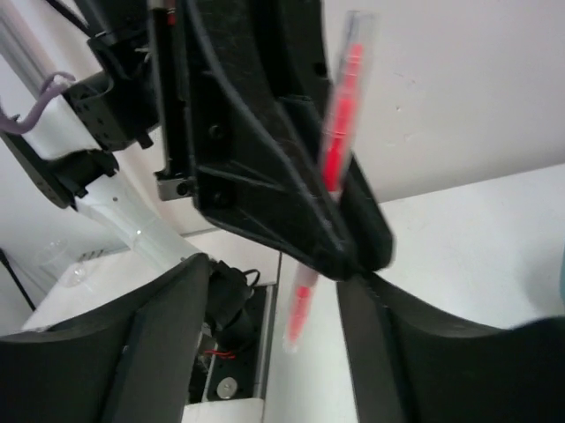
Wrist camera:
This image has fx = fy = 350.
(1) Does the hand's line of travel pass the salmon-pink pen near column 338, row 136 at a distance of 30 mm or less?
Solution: no
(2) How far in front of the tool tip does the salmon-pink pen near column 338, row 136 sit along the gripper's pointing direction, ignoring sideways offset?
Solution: 11 mm
